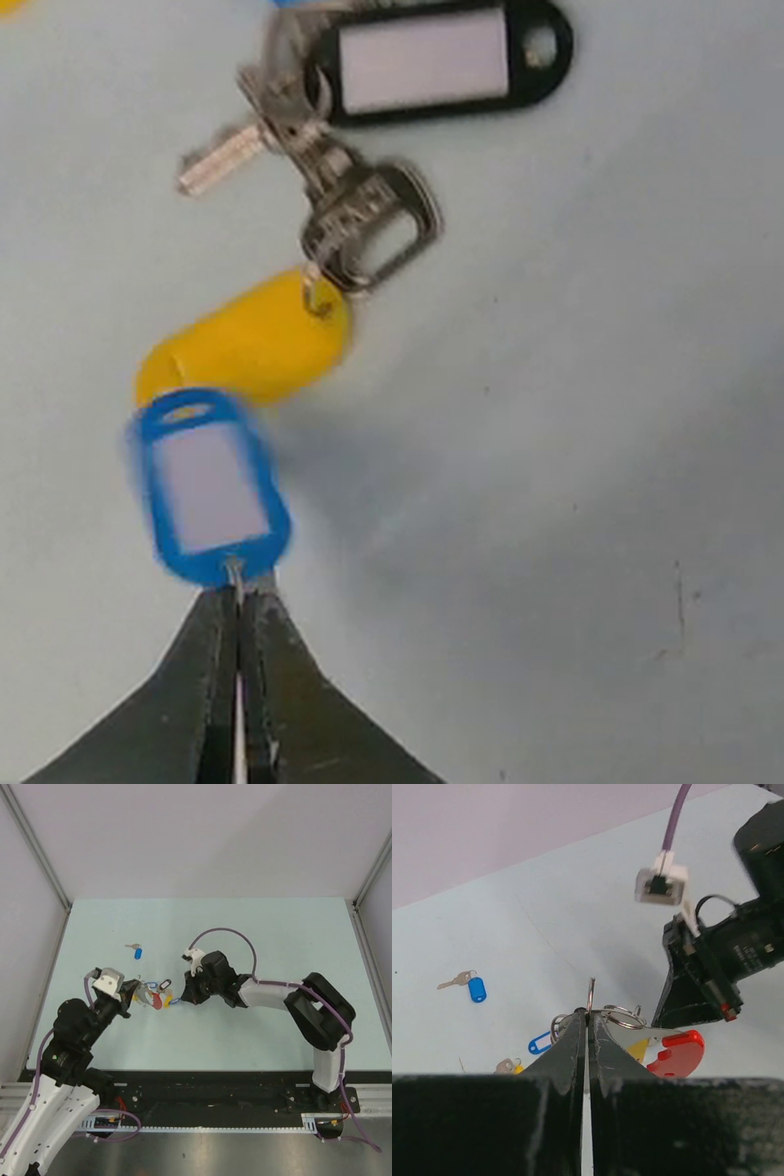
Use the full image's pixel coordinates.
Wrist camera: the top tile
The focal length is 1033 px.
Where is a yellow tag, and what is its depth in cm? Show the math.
Position in the image: (242, 345)
Opposite edges: (218, 310), (272, 403)
Apparent size = √((272 - 218)² + (403 - 310)²) = 108 px
Actual size ≈ 2.2 cm
Depth = focal length · actual size / apparent size = 1033 · 2.2 / 108 = 21.0 cm
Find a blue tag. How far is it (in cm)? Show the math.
Position in the image: (212, 488)
Opposite edges: (184, 391), (234, 576)
Apparent size = √((234 - 184)² + (576 - 391)²) = 192 px
Actual size ≈ 3.5 cm
Depth = focal length · actual size / apparent size = 1033 · 3.5 / 192 = 18.8 cm
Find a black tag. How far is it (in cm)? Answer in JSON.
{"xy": [438, 56], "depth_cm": 18.8}
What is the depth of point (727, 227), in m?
0.17
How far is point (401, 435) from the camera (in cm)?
19.6
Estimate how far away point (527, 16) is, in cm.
18.3
